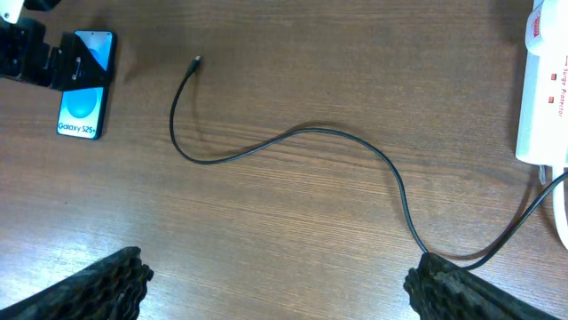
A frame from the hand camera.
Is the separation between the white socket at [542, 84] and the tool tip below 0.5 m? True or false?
true
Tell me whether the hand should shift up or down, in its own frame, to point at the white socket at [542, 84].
up
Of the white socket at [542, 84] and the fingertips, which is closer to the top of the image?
the white socket at [542, 84]
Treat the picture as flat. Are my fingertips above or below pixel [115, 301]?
above
